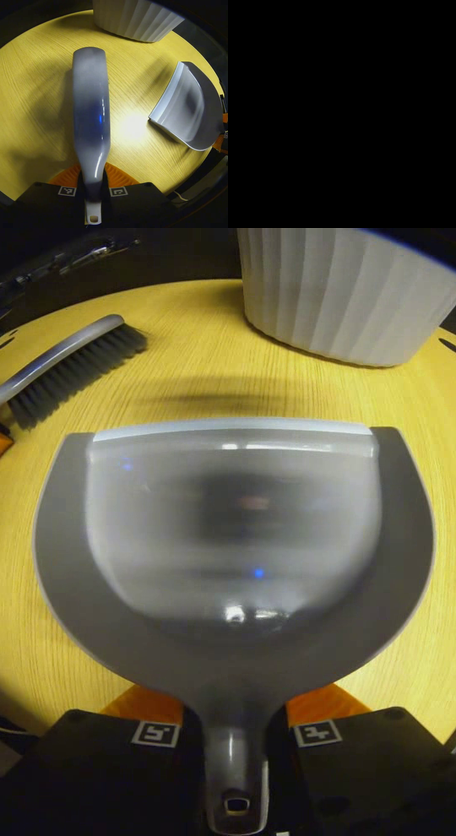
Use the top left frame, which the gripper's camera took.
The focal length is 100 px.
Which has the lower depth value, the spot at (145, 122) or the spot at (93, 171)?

spot at (93, 171)

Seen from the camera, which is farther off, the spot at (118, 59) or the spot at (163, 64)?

spot at (163, 64)

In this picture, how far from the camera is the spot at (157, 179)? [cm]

18.7

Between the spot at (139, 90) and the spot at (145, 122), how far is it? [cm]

6.5

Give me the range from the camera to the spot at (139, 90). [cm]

17.3

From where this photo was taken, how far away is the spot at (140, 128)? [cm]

17.2

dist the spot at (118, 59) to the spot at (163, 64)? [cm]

11.3

